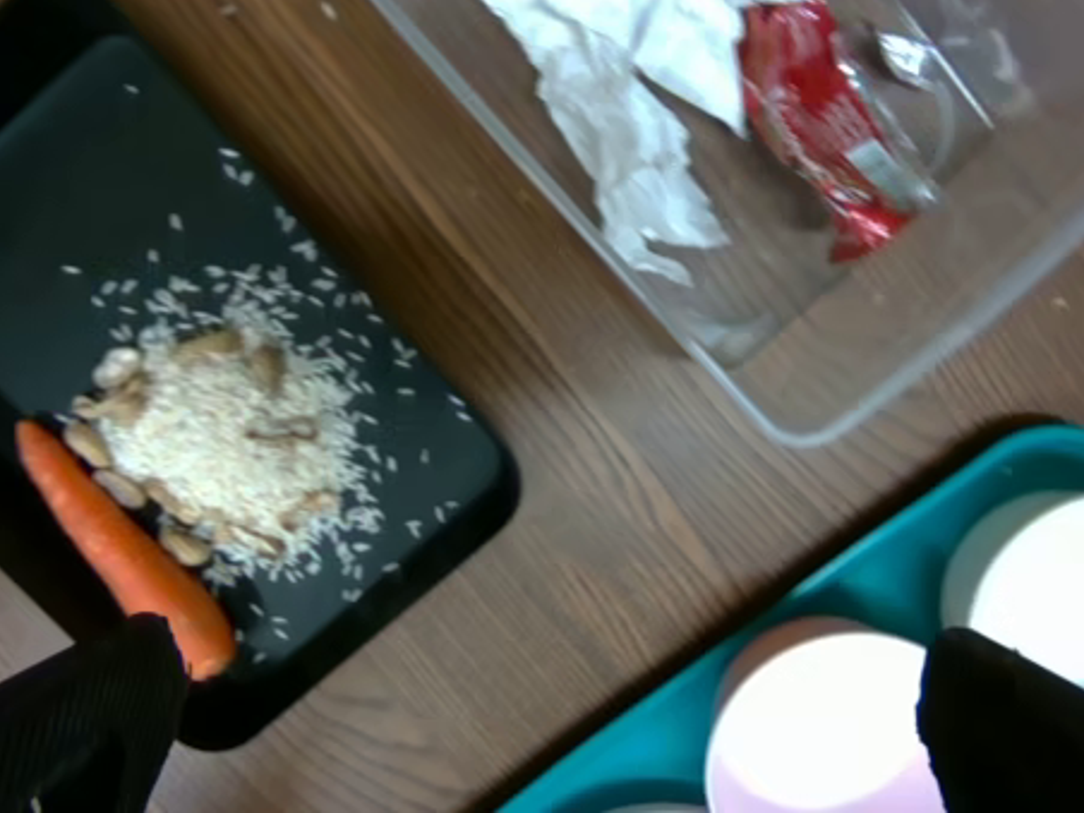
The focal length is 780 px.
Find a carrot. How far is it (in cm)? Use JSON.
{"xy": [154, 586], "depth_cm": 32.3}
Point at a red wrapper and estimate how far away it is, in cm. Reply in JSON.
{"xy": [821, 130], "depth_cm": 31.3}
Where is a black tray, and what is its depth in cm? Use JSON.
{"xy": [20, 176], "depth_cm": 32.0}
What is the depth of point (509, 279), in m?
0.336
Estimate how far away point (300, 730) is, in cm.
36.1
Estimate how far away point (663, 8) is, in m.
0.292
